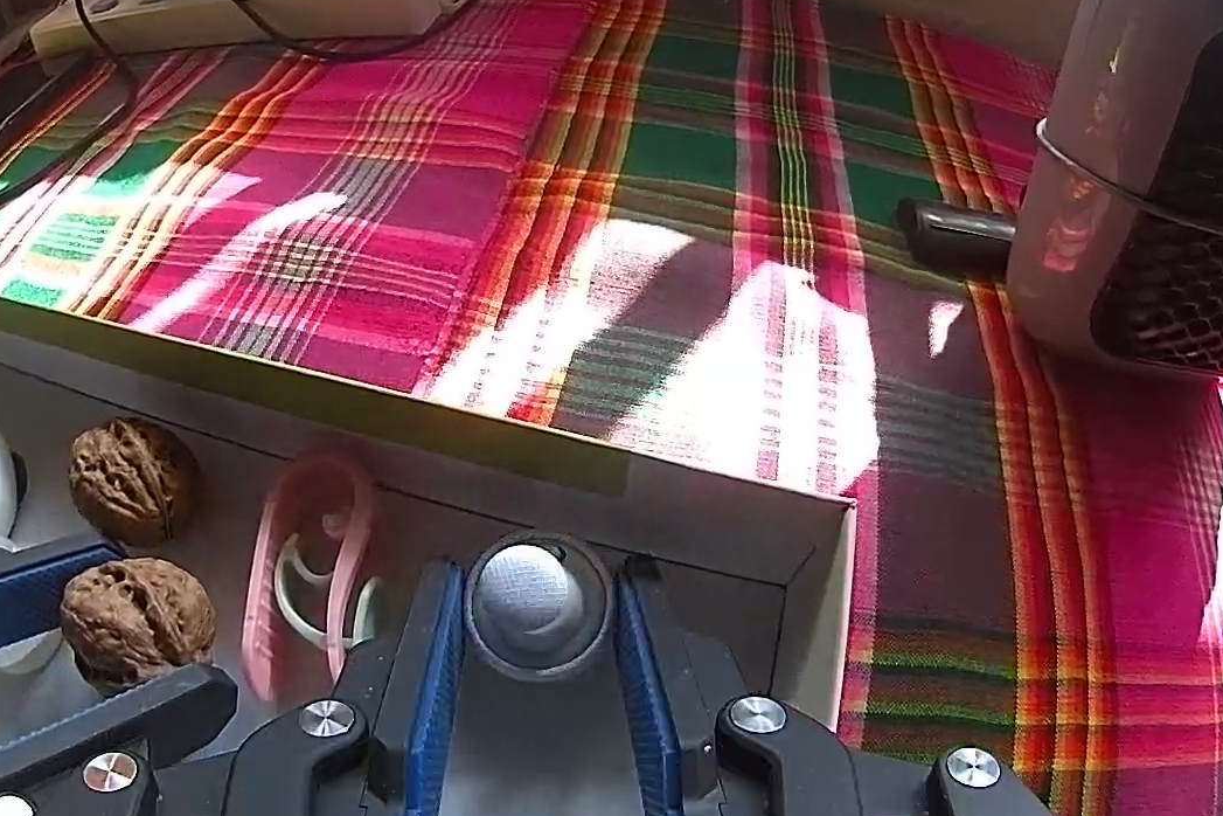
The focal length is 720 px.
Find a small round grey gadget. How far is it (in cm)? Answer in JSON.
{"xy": [539, 594], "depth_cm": 9.8}
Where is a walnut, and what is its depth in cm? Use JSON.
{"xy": [137, 620], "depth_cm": 10.5}
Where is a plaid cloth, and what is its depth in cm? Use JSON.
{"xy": [610, 208], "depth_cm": 20.1}
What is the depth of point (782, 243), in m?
0.194
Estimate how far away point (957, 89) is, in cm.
26.0
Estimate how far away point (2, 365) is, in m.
0.173
